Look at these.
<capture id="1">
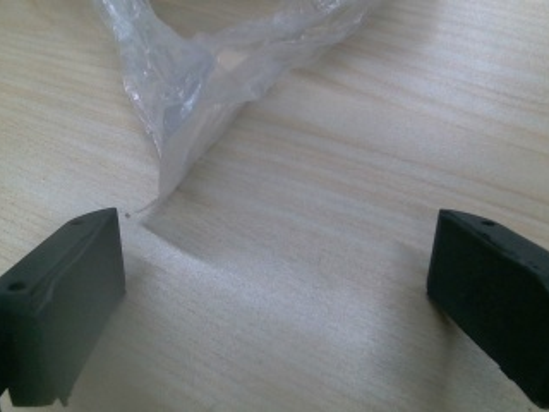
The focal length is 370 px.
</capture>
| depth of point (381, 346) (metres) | 0.098 |
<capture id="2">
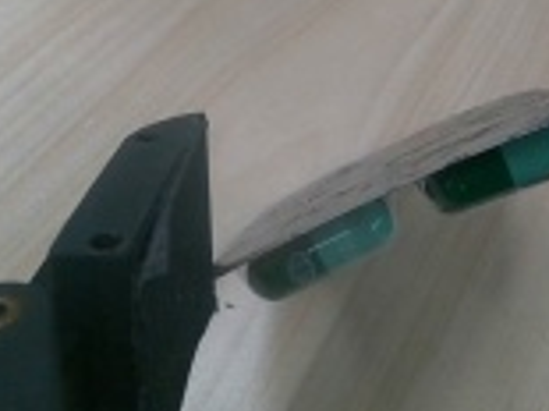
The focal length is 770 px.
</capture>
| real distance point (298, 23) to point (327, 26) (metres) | 0.008 |
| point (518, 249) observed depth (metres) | 0.174 |
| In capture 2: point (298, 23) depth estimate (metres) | 0.217 |
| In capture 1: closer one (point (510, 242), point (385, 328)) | point (510, 242) |
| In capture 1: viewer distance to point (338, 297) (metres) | 0.103 |
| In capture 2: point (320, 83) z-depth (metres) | 0.204 |
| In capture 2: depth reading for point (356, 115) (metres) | 0.197 |
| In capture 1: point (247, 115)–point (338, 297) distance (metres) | 0.068 |
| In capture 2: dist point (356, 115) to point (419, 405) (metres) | 0.076 |
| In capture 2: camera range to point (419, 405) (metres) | 0.155 |
